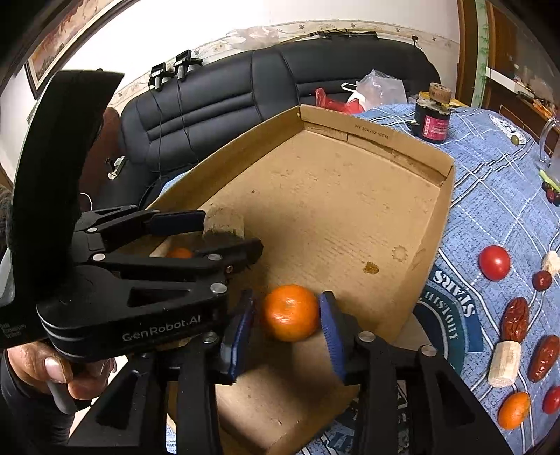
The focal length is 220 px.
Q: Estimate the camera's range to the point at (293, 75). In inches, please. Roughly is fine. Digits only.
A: 31
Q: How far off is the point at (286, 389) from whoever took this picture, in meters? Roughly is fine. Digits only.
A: 0.11
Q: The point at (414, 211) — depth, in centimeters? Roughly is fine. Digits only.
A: 17
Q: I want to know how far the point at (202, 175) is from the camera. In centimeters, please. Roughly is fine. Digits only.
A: 20
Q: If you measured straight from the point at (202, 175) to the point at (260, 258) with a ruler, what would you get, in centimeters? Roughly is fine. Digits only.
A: 11
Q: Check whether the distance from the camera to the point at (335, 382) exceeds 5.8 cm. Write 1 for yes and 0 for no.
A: 1
